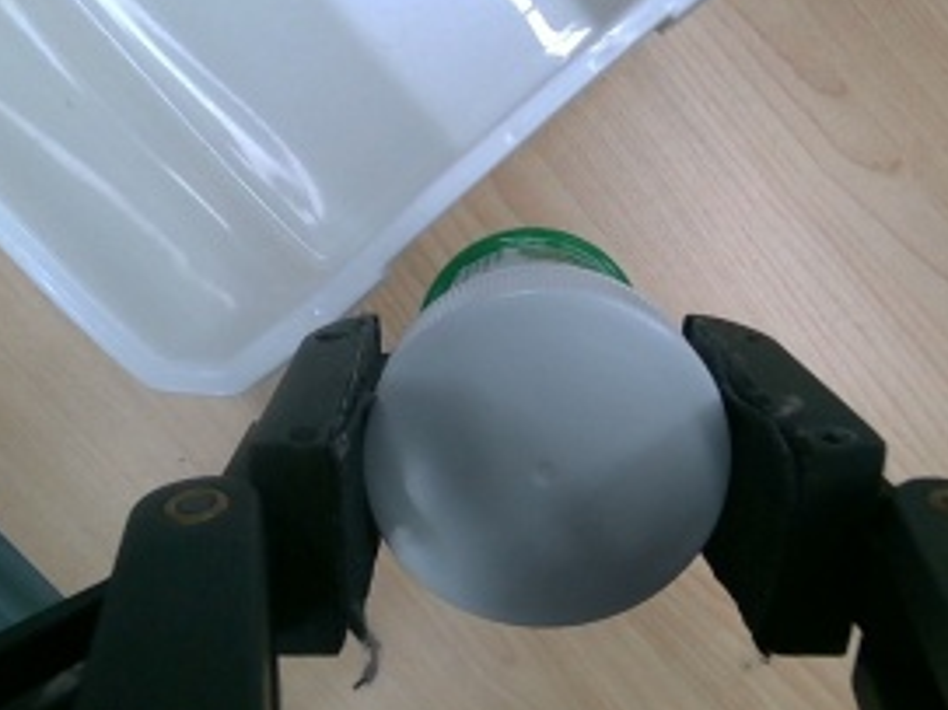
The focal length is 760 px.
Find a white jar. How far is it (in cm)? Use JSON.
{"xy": [543, 449], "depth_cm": 8.3}
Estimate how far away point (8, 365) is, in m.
0.288
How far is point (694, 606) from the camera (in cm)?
29.8
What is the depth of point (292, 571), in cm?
7.6
